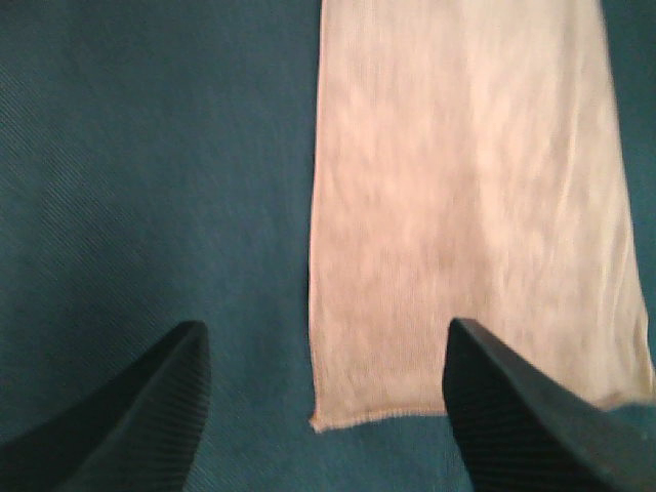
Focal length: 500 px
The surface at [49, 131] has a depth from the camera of 26.2cm.
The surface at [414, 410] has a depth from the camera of 32.2cm.
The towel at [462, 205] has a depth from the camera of 38.7cm.
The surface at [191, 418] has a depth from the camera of 10.5cm.
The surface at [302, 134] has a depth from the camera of 33.4cm.
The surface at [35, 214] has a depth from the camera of 24.9cm.
